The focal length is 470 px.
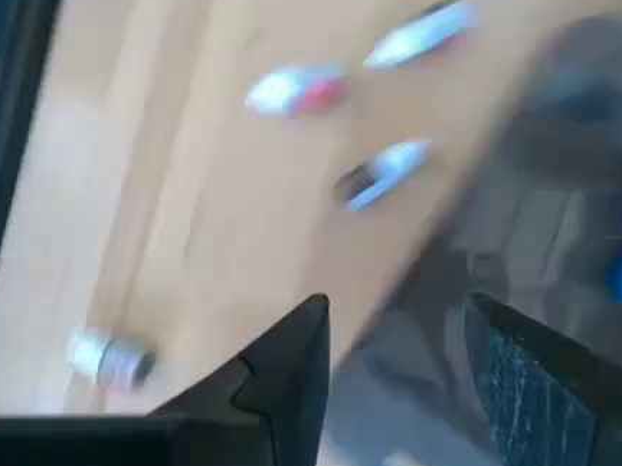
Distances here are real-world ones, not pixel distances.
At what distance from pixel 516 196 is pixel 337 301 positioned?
111 mm

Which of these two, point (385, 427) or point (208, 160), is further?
point (208, 160)

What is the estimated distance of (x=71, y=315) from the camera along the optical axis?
29.5cm

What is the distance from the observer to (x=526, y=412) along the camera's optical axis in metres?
0.067

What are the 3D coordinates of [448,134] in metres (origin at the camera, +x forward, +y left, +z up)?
(0.247, -0.074, 0.053)

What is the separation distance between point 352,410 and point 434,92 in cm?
18.0

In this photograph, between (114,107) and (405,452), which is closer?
(405,452)

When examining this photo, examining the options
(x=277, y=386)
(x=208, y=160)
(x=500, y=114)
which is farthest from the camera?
(x=208, y=160)

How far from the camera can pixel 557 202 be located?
235 millimetres

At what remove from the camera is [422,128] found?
0.250 meters

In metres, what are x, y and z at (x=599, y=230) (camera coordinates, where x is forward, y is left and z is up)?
(0.231, -0.149, 0.001)

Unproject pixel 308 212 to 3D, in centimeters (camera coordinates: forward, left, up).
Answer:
(26.4, 0.1, 1.2)

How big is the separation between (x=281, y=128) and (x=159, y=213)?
0.087 metres

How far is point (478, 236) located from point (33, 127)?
0.889 feet

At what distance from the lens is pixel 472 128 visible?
0.802ft

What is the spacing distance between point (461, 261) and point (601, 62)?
12.5 cm

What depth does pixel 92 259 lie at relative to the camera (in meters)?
0.292

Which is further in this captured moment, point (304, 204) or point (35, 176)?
point (35, 176)

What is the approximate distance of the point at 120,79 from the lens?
11.34 inches

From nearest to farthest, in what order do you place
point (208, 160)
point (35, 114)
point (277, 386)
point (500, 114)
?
point (277, 386), point (500, 114), point (208, 160), point (35, 114)

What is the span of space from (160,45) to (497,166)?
0.668ft

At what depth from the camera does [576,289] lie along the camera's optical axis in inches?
9.18

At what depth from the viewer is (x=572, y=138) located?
0.233 meters
